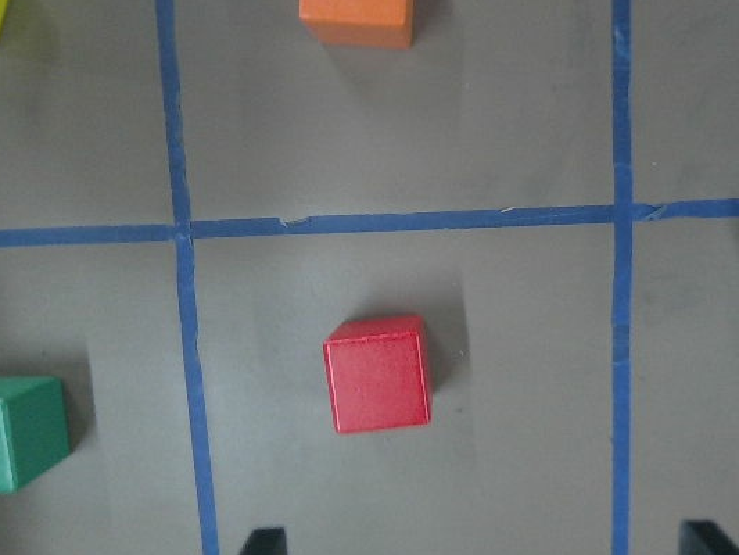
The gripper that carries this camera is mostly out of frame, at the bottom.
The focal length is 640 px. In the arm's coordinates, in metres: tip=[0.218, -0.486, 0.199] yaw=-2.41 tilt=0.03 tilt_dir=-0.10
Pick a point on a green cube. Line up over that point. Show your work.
Green cube: pixel (27, 426)
Where the gripper would land: (461, 374)
Offset right in the image ≈ -0.232 m
Offset up in the image ≈ -0.017 m
Image right, in the arm's axes = (cos(yaw), sin(yaw)) = (cos(-2.41), sin(-2.41)) = (-0.744, -0.668)
Image up, in the arm's axes = (-sin(yaw), cos(yaw)) = (0.668, -0.744)
Move = offset right × image right + offset up × image up = -0.232 × (-0.744, -0.668) + (-0.017) × (0.668, -0.744) = (0.161, 0.168) m
Goal = tip + move = (0.218, -0.486) + (0.161, 0.168) = (0.379, -0.318) m
Length of the move = √(0.161² + 0.168²) = 0.233 m
Lined up to begin with (within 0.02 m)? 0.233 ≥ 0.02, so no
